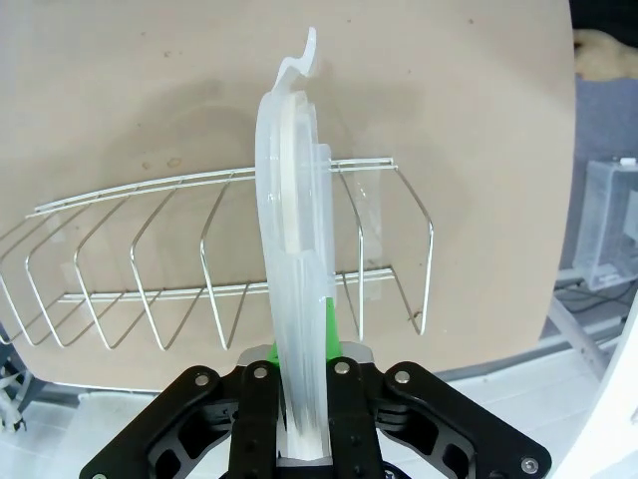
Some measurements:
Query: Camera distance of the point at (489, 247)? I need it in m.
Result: Depth: 0.278 m.
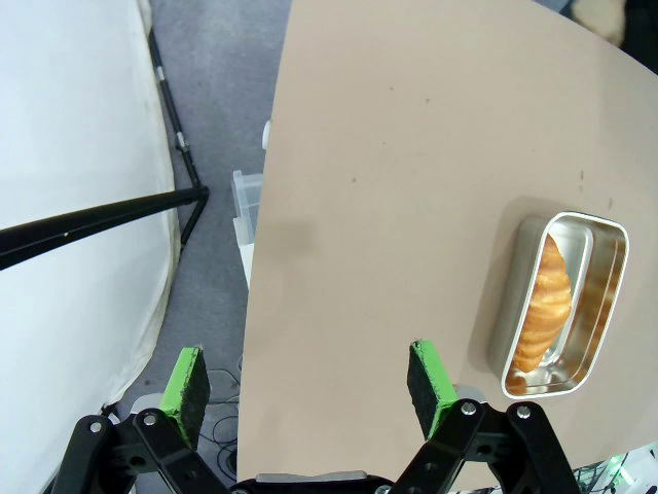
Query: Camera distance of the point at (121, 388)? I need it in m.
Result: Depth: 1.180 m.
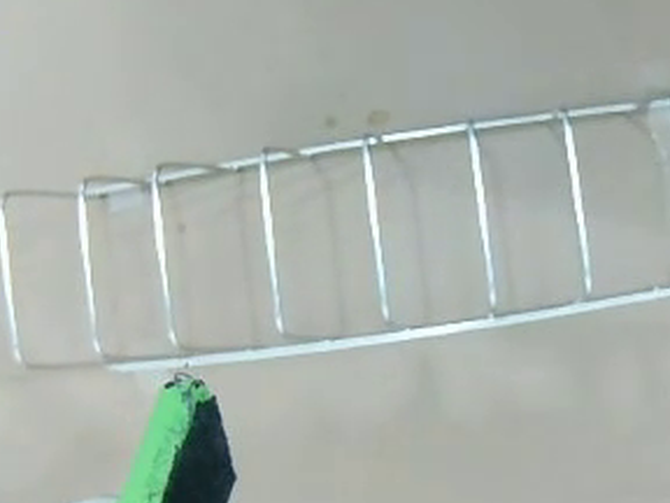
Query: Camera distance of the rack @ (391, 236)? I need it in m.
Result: Depth: 0.392 m.
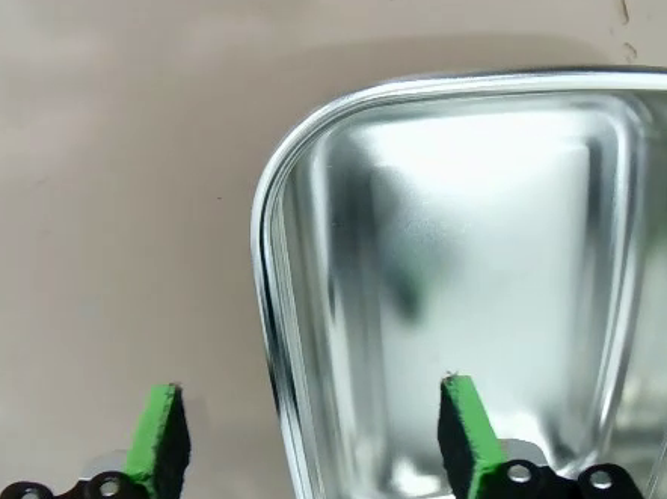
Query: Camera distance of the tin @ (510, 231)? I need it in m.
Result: Depth: 0.166 m.
